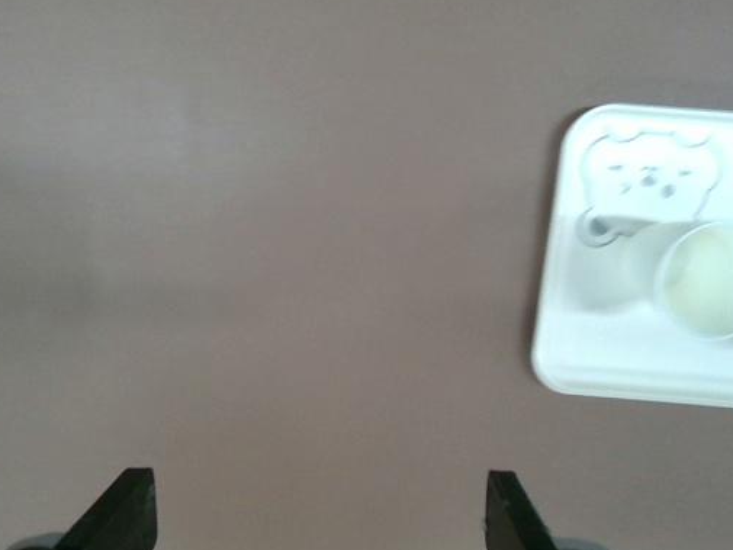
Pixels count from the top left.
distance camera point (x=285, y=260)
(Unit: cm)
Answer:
44.8 cm
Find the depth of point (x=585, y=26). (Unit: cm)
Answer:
40.8 cm
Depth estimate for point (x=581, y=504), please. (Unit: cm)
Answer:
47.8 cm
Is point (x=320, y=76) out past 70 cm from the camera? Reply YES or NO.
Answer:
NO
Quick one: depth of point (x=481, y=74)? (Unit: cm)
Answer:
41.7 cm
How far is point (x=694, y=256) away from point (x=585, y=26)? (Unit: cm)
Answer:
18.9 cm
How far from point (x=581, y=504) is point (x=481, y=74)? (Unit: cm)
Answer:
36.3 cm
